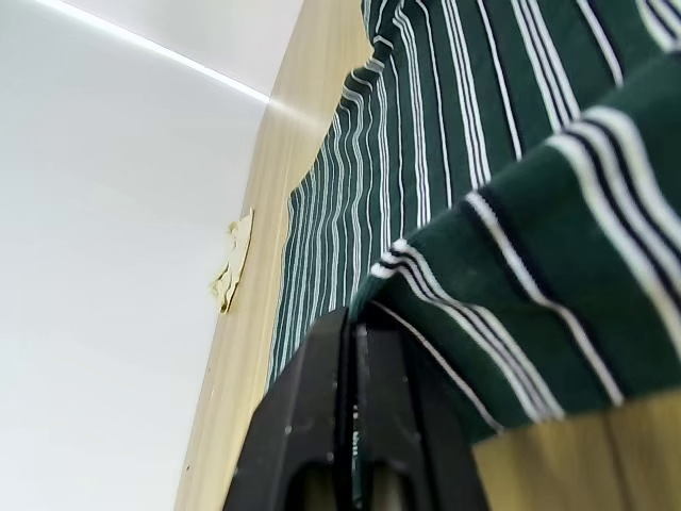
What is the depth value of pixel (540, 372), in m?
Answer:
approx. 0.085 m
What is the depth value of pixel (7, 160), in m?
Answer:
approx. 0.616 m
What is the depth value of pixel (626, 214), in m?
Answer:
approx. 0.074 m
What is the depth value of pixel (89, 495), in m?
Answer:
approx. 0.522 m
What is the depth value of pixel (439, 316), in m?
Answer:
approx. 0.084 m
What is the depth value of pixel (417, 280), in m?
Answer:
approx. 0.081 m
